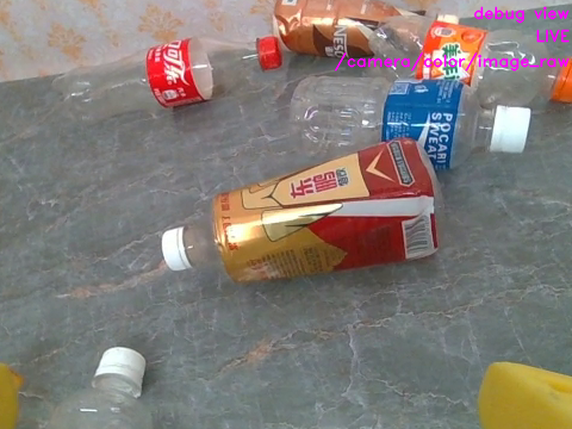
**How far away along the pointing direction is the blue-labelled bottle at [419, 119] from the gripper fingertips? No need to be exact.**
23 cm

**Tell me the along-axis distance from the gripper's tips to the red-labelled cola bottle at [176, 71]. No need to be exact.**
39 cm

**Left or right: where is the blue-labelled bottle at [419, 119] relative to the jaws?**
right

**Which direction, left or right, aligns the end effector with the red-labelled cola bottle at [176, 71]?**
left

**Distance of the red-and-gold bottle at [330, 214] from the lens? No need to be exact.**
28 cm

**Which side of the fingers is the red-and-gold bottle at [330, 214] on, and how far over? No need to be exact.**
5 cm to the right

